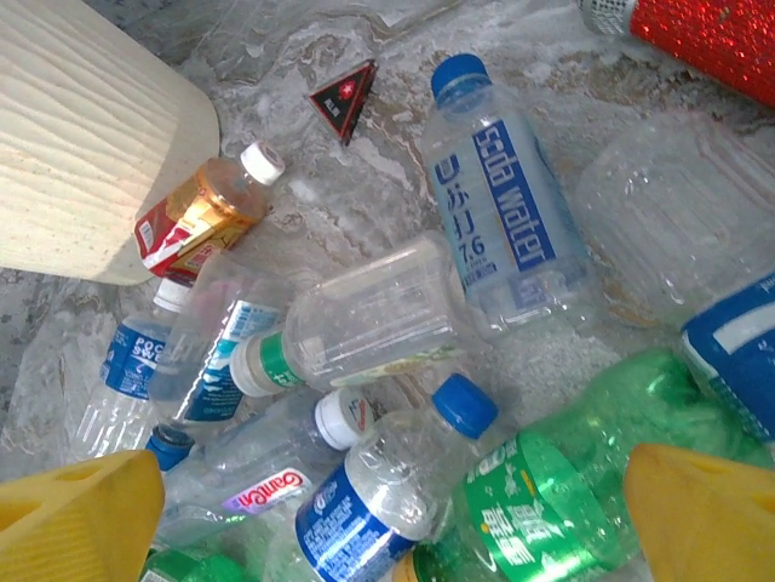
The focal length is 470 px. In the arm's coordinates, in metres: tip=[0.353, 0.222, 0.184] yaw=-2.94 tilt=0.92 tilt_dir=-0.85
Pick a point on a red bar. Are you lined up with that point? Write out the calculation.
Red bar: at (715, 36)
Going straight down, the gripper lands at: (549, 456)
Gap right in the picture ≈ 0.085 m
Gap up in the picture ≈ 0.166 m
Picture right, in the arm's axes = (cos(yaw), sin(yaw)) = (cos(-2.94), sin(-2.94)) = (-0.980, -0.200)
Picture up, in the arm's axes = (-sin(yaw), cos(yaw)) = (0.200, -0.980)
Move = gap right · picture right + gap up · picture up = 0.085 · (-0.980, -0.200) + 0.166 · (0.200, -0.980) = (-0.050, -0.180) m
New position = tip + move = (0.353, 0.222) + (-0.050, -0.180) = (0.303, 0.042) m
Length of the move = √((-0.050)² + (-0.180)²) = 0.187 m
Lined up (within 0.02 m)? 0.187 ≥ 0.02, so no
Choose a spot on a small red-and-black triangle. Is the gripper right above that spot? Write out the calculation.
Small red-and-black triangle: at (343, 97)
Going straight down, the gripper lands at: (549, 456)
Gap right in the picture ≈ -0.133 m
Gap up in the picture ≈ 0.255 m
Picture right, in the arm's axes = (cos(yaw), sin(yaw)) = (cos(-2.94), sin(-2.94)) = (-0.980, -0.200)
Picture up, in the arm's axes = (-sin(yaw), cos(yaw)) = (0.200, -0.980)
Move = gap right · picture right + gap up · picture up = -0.133 · (-0.980, -0.200) + 0.255 · (0.200, -0.980) = (0.181, -0.223) m
New position = tip + move = (0.353, 0.222) + (0.181, -0.223) = (0.534, -0.001) m
Length of the move = √(0.181² + (-0.223)²) = 0.287 m
Lined up (within 0.02 m)? 0.287 ≥ 0.02, so no
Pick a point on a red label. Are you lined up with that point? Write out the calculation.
Red label: at (200, 211)
Going straight down, the gripper lands at: (549, 456)
Gap right in the picture ≈ -0.232 m
Gap up in the picture ≈ 0.171 m
Picture right, in the arm's axes = (cos(yaw), sin(yaw)) = (cos(-2.94), sin(-2.94)) = (-0.980, -0.200)
Picture up, in the arm's axes = (-sin(yaw), cos(yaw)) = (0.200, -0.980)
Move = gap right · picture right + gap up · picture up = -0.232 · (-0.980, -0.200) + 0.171 · (0.200, -0.980) = (0.262, -0.121) m
New position = tip + move = (0.353, 0.222) + (0.262, -0.121) = (0.615, 0.101) m
Length of the move = √(0.262² + (-0.121)²) = 0.289 m
Lined up (within 0.02 m)? 0.289 ≥ 0.02, so no
